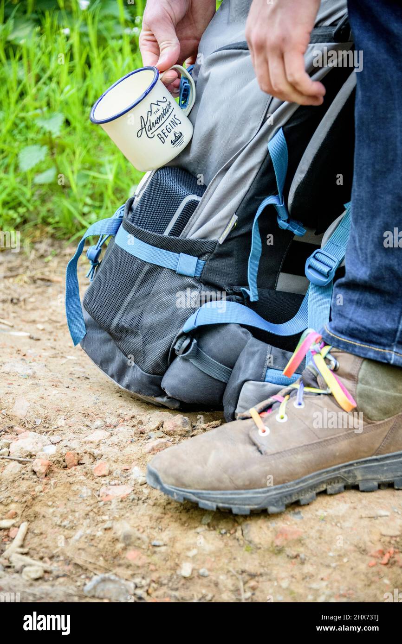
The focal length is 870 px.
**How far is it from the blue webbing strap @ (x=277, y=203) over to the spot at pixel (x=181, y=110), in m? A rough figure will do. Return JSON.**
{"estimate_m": 0.15}

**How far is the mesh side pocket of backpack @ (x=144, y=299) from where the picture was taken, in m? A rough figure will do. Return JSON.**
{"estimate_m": 0.92}

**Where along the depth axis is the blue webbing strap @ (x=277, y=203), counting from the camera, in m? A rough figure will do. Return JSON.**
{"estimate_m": 0.88}

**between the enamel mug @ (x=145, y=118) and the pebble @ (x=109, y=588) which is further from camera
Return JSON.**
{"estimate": "enamel mug"}

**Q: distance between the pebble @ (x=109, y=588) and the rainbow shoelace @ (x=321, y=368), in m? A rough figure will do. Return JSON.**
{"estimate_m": 0.26}

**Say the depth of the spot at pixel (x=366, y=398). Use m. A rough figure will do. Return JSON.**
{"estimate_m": 0.77}

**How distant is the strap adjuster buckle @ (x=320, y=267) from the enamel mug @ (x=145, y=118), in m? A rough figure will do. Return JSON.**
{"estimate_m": 0.24}

